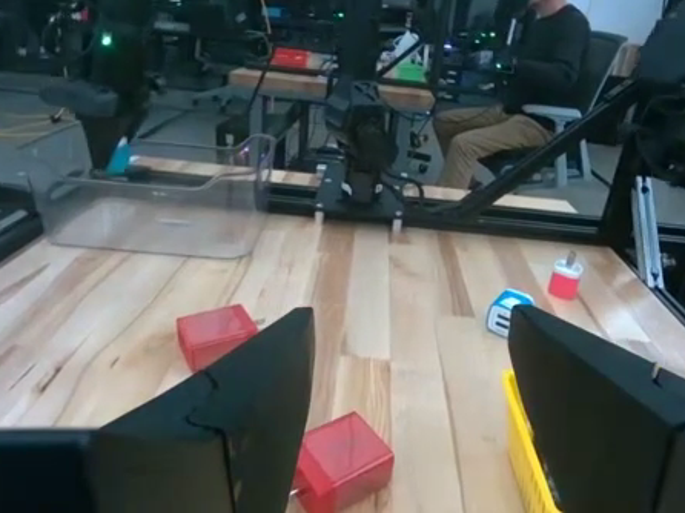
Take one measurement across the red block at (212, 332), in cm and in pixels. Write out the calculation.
Physical size: about 5.8 cm
Opposite edges: (181, 348), (247, 315)
Size in the image = sqrt((247 - 181)^2 + (348 - 315)^2) = 74 px
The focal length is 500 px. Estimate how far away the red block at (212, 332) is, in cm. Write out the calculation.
Depth = focal length * physical size / size in the image = 500 * 5.8 / 74 = 39.2 cm
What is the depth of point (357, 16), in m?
0.591
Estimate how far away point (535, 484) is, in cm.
27.1
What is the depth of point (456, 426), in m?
0.373
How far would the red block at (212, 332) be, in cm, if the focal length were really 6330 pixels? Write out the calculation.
Depth = focal length * physical size / size in the image = 6330 * 5.8 / 74 = 496.1 cm
